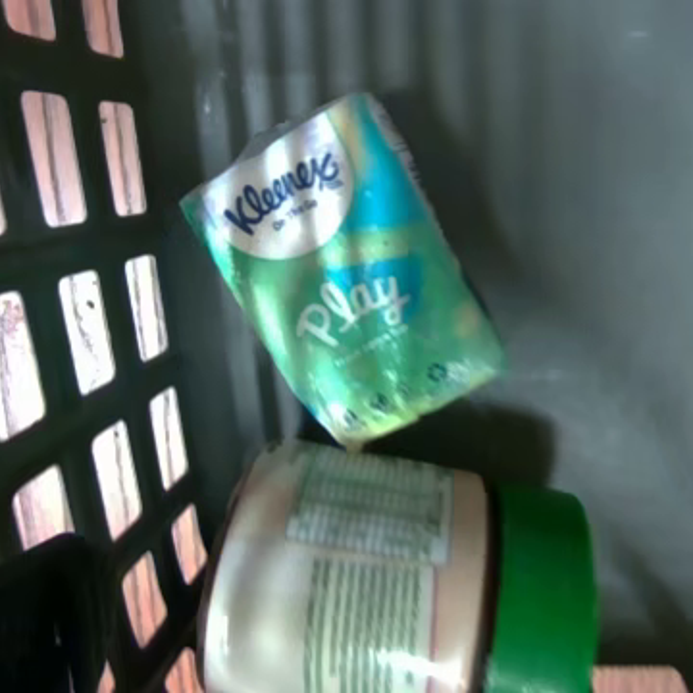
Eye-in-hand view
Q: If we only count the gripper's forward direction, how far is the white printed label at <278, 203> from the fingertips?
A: 7.4cm
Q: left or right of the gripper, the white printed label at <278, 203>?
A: left
